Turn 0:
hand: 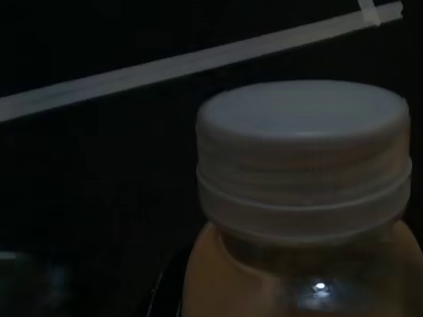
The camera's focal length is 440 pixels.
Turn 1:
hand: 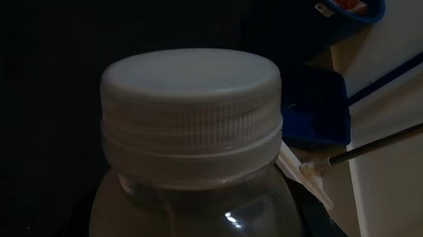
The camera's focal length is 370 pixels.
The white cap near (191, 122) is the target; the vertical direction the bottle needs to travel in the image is up.
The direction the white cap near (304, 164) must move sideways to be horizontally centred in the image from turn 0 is left.
